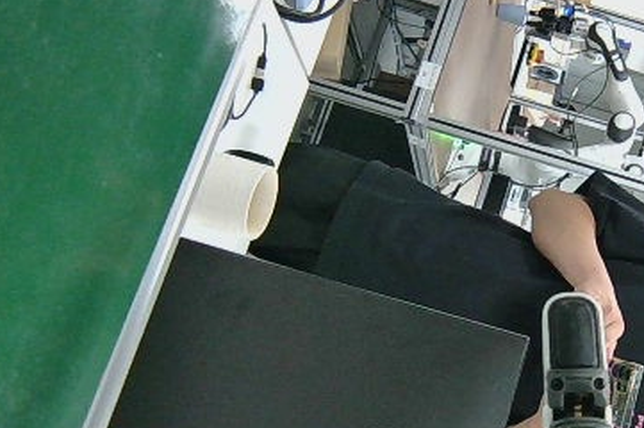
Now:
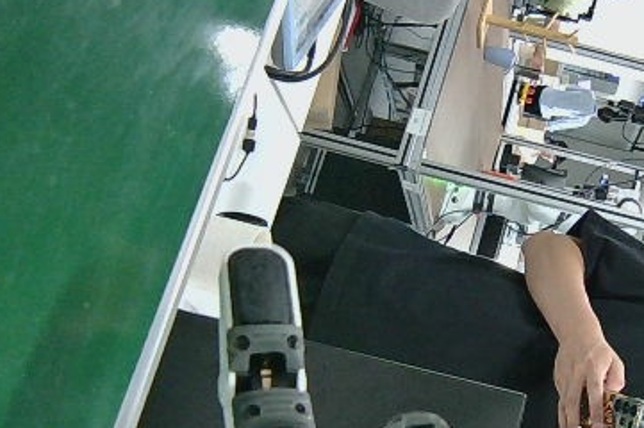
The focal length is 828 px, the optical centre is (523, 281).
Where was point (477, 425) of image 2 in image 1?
[479, 366]
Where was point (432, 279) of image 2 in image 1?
[437, 229]
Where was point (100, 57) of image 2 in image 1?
out of view
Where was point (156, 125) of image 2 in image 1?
[175, 11]
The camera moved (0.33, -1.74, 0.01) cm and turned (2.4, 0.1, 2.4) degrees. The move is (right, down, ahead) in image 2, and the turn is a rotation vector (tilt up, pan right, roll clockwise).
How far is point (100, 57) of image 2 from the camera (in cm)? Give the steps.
Match in image 1: out of view, so can't triangulate
Estimated depth ≈ 19.2 cm
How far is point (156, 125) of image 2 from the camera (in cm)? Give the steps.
Match in image 1: (175, 11)
Lens distortion: small
Corrected for the turn = (175, 11) rotated by (-2.4, -0.1, -2.4) degrees = (167, 63)
Shift in y = 63 - 125 = -62 px
Pixels from centre = 63 - 281 = -218 px
Depth = (focal length × move down - pixels from centre × move ahead) / shift = (828 × (-1.74) - (-218) × 0.01) / (-62) = (-1440.72 - (-2.18)) / (-62) = -1438.54 / (-62) = 23.2 cm
